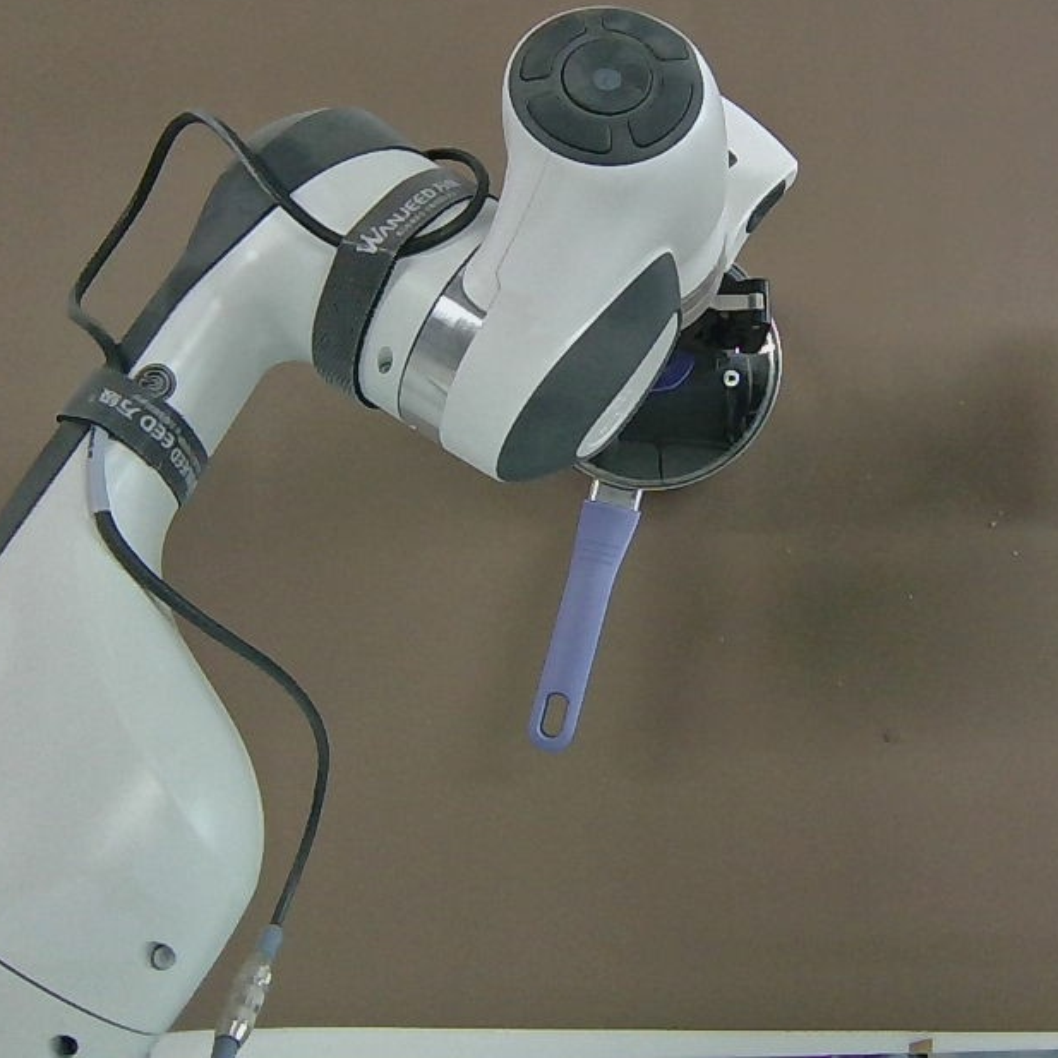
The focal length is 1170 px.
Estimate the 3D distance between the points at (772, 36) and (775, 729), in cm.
51.3
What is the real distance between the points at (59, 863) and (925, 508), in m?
0.63
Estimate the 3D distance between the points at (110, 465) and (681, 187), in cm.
22.3
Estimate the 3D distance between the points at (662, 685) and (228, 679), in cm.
31.0
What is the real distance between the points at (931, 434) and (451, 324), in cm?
50.7
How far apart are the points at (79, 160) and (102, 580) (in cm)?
61.2
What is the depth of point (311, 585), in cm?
84.5
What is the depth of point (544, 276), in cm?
42.0
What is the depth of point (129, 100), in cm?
88.1
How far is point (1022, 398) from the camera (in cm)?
85.7
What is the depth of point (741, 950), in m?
0.82
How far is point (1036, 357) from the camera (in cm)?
86.1
